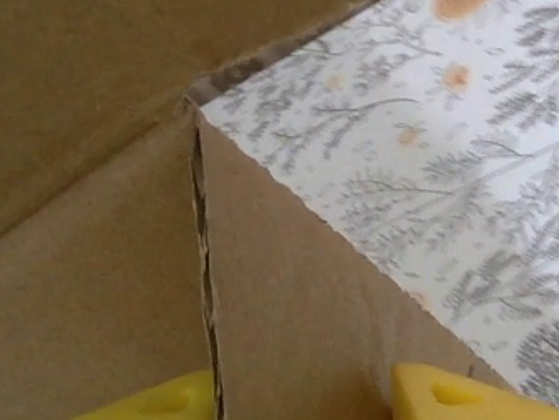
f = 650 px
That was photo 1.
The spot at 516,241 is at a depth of 26.9 cm.
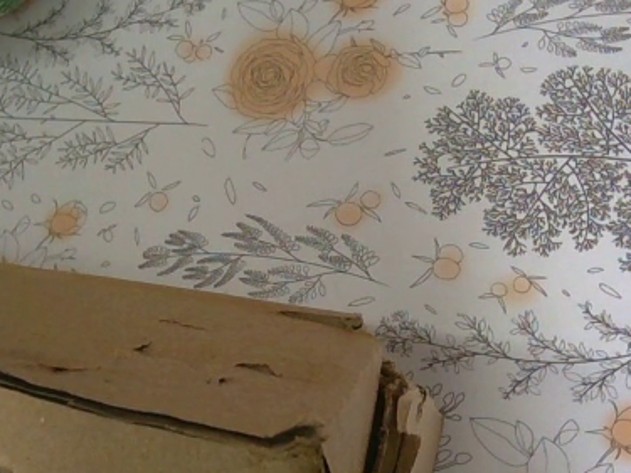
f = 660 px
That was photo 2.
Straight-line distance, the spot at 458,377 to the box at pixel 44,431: 18.7 cm.
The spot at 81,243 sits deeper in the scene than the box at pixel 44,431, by 21.3 cm.
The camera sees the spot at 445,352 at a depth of 25.8 cm.
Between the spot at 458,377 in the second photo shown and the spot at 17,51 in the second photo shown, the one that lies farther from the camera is the spot at 17,51 in the second photo shown.
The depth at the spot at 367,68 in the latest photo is 29.8 cm.
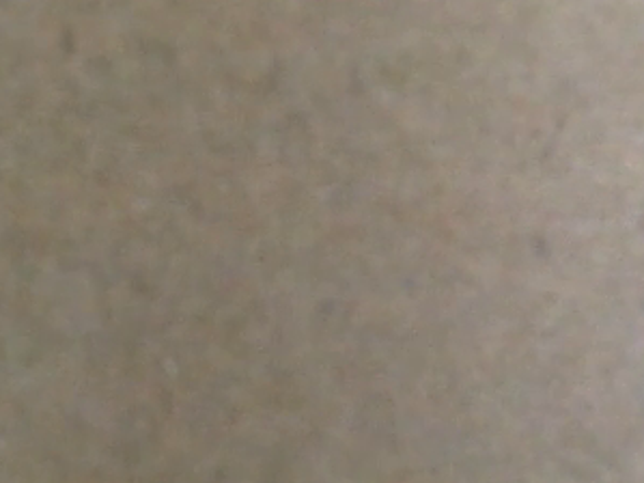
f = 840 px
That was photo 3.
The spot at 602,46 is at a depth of 5.1 cm.
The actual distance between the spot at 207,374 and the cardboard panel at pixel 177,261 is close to 0.7 cm.
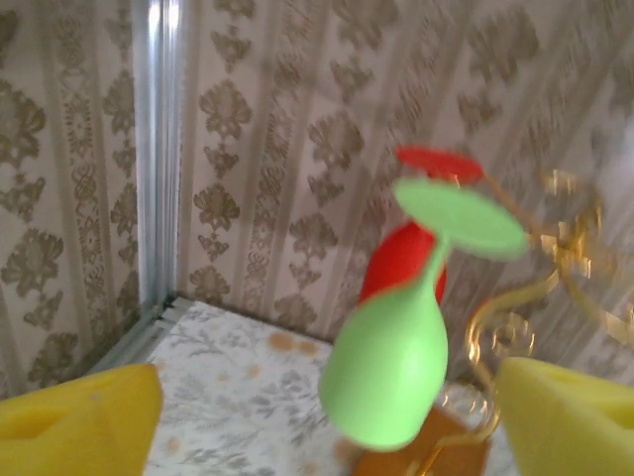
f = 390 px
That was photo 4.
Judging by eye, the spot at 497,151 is 42.3 cm from the camera.
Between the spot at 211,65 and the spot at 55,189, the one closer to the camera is the spot at 55,189.
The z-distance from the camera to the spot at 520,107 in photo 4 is 39.8 cm.
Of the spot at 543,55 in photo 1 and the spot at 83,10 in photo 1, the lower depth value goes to the spot at 83,10 in photo 1.
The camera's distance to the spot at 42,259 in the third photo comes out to 4.6 cm.
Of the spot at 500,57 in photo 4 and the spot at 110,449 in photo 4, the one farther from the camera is the spot at 500,57 in photo 4.
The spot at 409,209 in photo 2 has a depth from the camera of 27.7 cm.
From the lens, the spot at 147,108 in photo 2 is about 32.0 cm away.
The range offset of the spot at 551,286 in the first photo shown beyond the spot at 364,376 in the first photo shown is 15.3 cm.
